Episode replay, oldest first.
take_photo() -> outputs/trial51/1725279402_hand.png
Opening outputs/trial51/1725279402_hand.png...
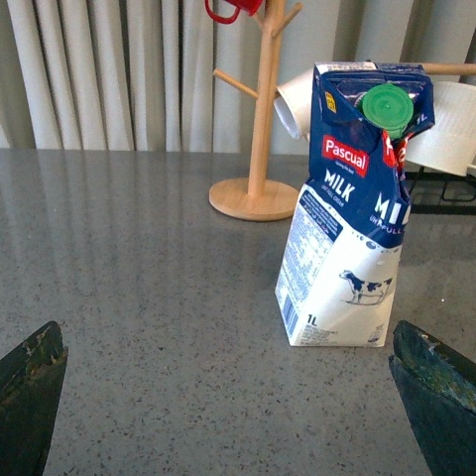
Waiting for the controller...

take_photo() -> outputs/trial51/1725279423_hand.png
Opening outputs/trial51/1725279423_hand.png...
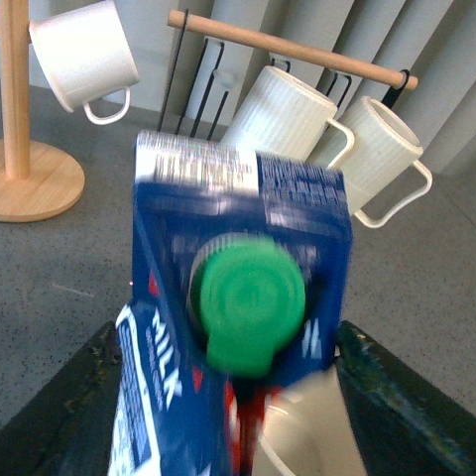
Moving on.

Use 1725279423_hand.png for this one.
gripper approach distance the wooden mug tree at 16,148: 0.282 m
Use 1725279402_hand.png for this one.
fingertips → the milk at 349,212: 0.184 m
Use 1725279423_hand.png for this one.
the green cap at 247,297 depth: 0.091 m
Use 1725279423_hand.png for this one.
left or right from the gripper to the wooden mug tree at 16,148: Left
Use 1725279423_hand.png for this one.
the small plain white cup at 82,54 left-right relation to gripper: Left
